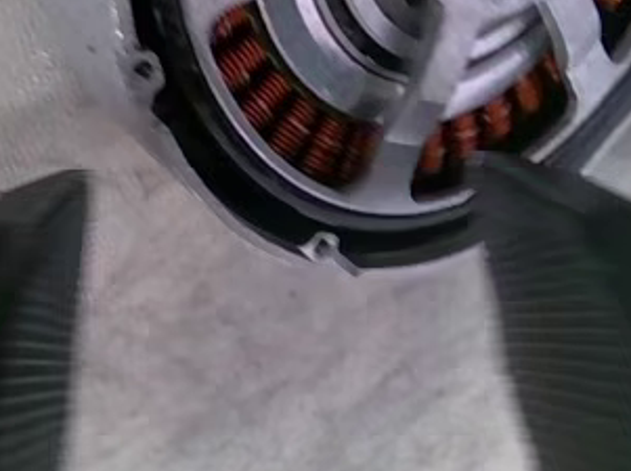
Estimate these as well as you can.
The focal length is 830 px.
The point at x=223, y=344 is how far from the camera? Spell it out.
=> fourteen centimetres
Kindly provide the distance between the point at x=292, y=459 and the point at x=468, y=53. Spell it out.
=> nine centimetres
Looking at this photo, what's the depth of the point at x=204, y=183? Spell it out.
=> ten centimetres
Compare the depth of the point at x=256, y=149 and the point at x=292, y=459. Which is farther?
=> the point at x=292, y=459
